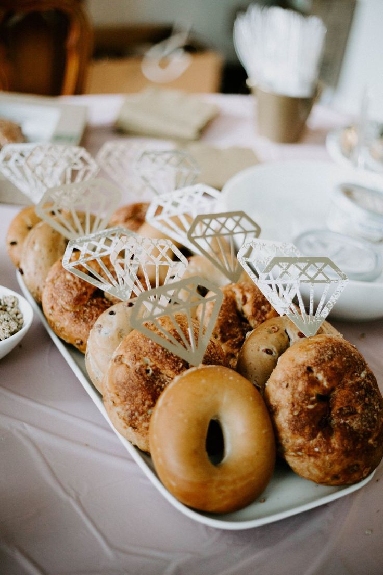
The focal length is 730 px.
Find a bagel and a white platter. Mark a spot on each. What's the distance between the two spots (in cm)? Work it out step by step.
Bagel: at (192, 438), depth ≈ 50.4 cm
White platter: at (255, 513), depth ≈ 52.1 cm
Offset in the image plane ≈ 7.3 cm
Depth offset = 52.1 - 50.4 = 1.7 cm
Straight-line distance = √(offset in the image plane² + depth offset²) = √(7.3² + 1.7²) = 7.5 cm
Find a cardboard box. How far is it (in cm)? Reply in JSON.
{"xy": [138, 82], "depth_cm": 216.3}
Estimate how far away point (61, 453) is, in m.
0.575
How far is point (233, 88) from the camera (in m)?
2.462
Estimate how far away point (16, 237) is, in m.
0.726
